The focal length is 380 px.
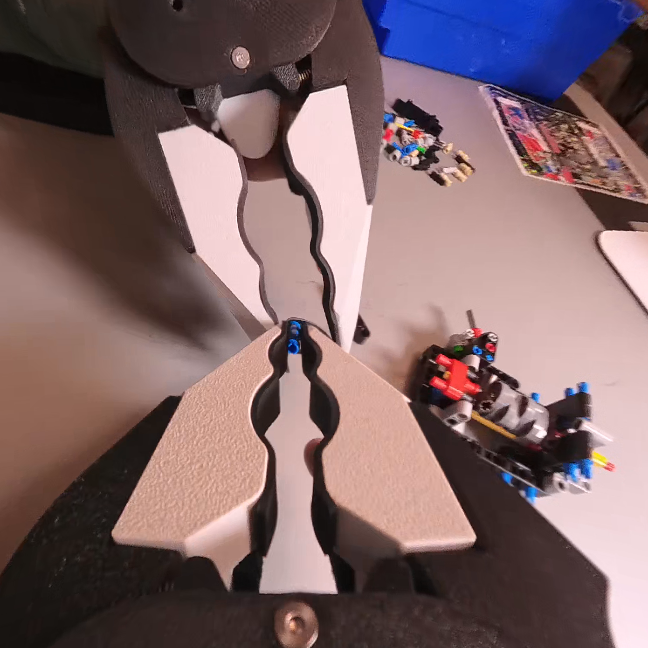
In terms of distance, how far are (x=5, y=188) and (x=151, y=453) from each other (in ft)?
0.724

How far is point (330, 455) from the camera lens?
0.253ft

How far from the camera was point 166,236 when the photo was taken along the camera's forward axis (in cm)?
22.6

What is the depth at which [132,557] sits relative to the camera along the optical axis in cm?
5.5

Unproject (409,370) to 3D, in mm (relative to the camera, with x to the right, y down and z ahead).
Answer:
(50, 30, 228)

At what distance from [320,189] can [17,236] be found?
0.550 feet

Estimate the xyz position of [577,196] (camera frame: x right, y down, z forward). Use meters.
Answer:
(0.261, -0.127, 0.429)

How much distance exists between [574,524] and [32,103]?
40.4 cm

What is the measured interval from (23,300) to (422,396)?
0.690ft

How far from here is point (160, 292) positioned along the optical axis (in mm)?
203

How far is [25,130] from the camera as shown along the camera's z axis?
0.236m

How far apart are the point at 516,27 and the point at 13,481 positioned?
0.607 metres

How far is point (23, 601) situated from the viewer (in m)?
0.048

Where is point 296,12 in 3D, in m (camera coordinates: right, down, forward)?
(-0.010, -0.098, 0.131)

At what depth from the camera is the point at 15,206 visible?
0.666ft

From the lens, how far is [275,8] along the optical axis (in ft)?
0.426

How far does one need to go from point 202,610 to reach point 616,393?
31.8 cm

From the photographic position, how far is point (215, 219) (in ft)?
0.467
